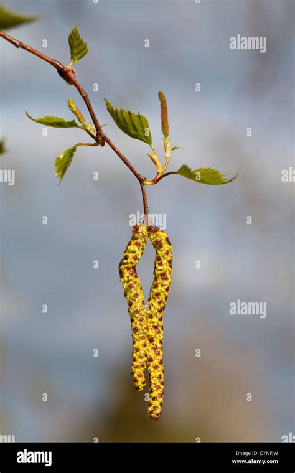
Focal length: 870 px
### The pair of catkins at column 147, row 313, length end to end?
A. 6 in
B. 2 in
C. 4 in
B. 2 in

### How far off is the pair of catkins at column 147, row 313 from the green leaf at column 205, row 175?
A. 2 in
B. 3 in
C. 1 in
A. 2 in

